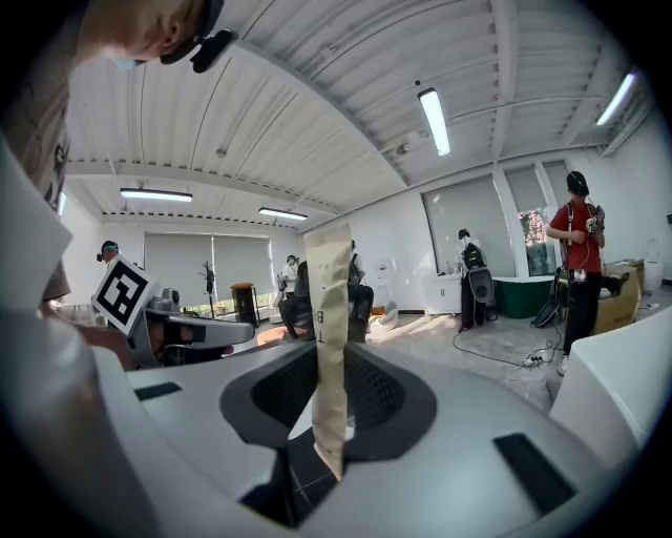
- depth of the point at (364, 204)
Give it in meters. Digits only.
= 3.72
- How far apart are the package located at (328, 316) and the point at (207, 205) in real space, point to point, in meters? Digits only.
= 4.12
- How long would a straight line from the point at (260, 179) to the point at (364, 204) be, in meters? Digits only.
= 2.40
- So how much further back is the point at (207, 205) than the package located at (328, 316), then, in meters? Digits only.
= 2.70
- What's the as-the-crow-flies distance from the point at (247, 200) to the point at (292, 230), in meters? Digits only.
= 1.96
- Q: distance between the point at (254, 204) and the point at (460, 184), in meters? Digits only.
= 4.48
